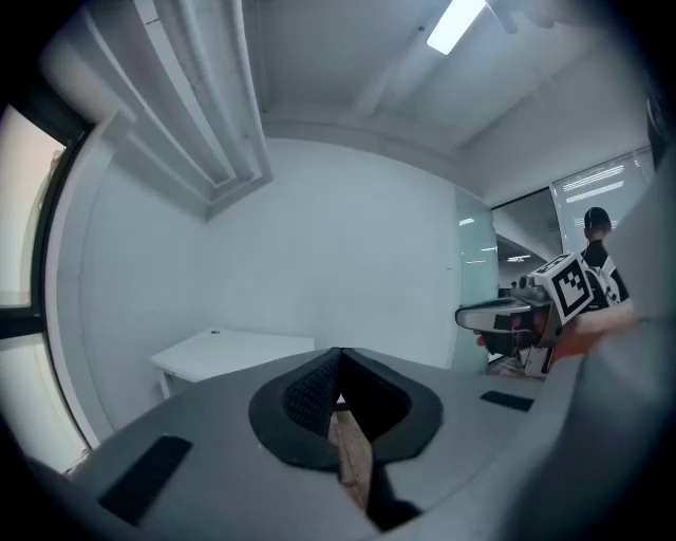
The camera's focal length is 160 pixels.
lens-to-spot at pixel column 349, row 197 distance: 1310 millimeters
the spot at pixel column 273, row 252 distance to camera: 1162 millimeters
camera depth of the spot at pixel column 225, row 346: 755 millimeters
estimated depth of the spot at pixel column 232, row 254: 1099 millimeters
